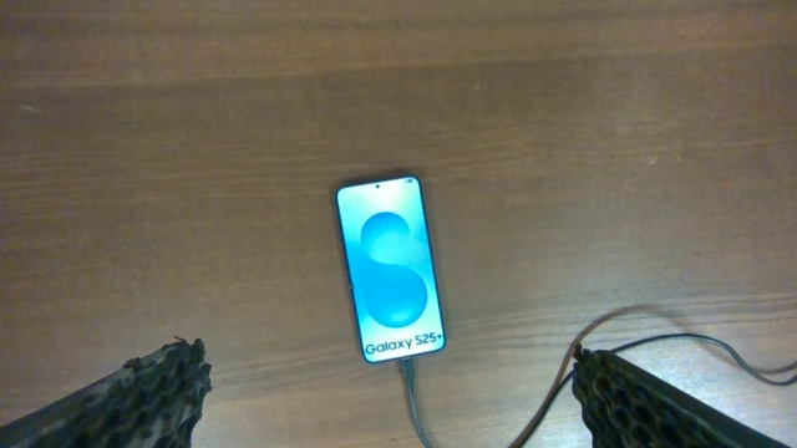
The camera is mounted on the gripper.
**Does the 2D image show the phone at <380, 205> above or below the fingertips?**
above

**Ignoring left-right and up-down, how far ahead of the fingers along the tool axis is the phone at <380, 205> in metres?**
0.254

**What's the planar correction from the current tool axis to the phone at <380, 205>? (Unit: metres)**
left by 0.016, down by 0.068

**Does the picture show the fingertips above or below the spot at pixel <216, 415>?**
above

